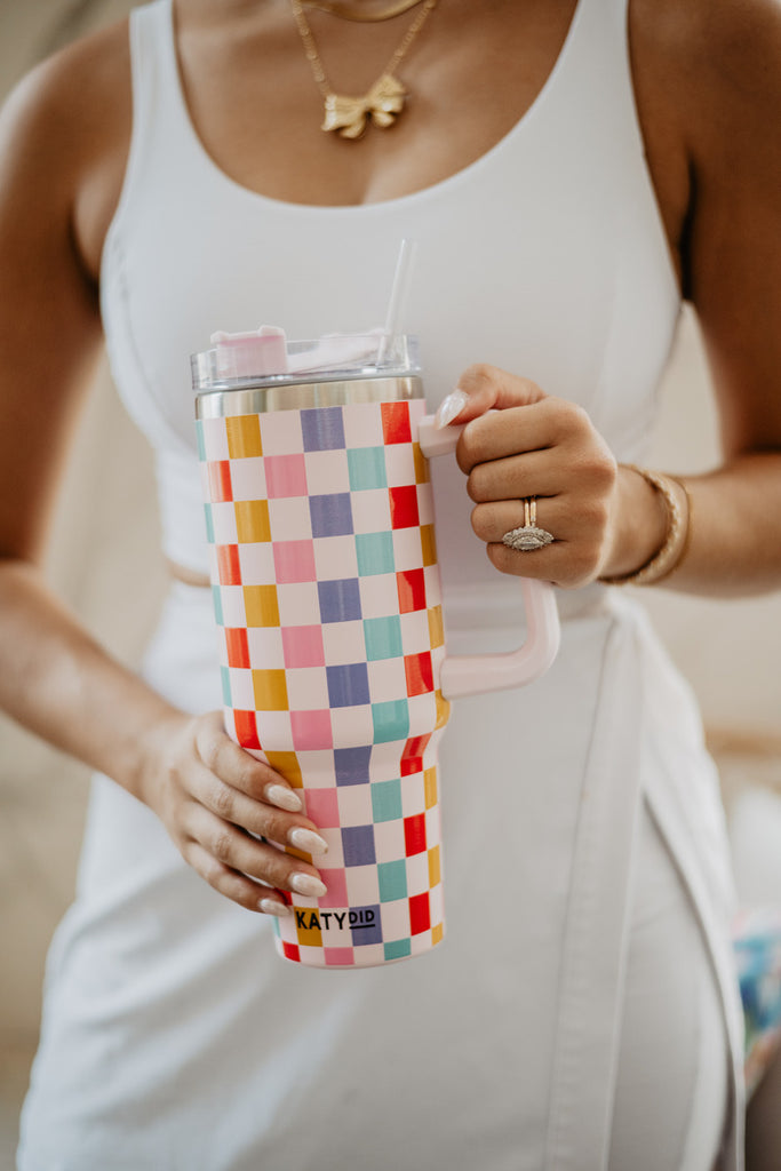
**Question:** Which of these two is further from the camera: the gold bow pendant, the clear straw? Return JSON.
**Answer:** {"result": "gold bow pendant"}

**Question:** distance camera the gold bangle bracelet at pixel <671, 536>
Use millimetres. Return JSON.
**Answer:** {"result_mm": 703}

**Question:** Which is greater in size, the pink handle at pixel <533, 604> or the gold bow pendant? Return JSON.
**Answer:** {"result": "pink handle"}

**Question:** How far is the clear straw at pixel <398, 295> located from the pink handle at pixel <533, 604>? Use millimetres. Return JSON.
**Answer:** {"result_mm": 133}

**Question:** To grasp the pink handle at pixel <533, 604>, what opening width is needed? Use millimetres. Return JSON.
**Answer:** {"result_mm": 50}

